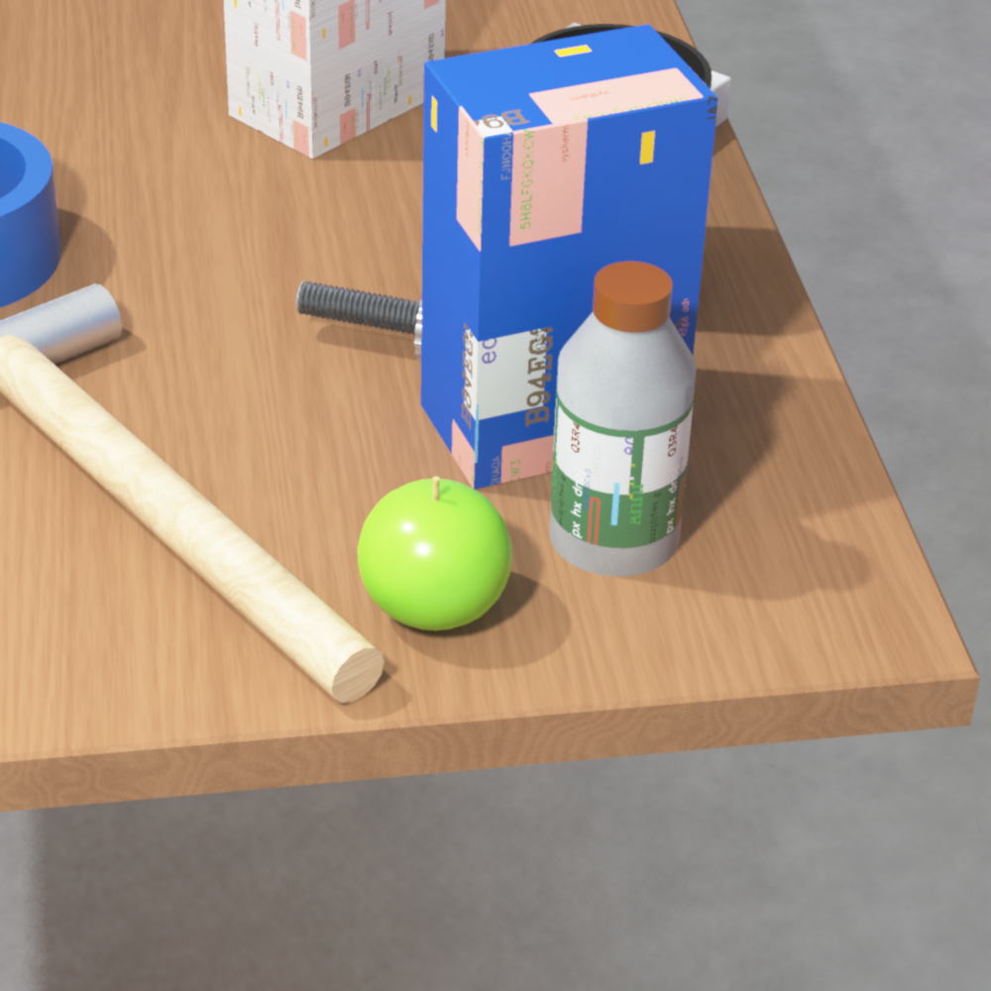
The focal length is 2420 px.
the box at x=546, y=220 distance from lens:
95.7 centimetres
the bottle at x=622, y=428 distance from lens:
94.1 centimetres
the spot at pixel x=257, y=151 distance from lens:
124.3 centimetres
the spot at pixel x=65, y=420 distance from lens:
102.3 centimetres
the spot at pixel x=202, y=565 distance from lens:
96.2 centimetres
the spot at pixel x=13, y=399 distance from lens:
105.0 centimetres
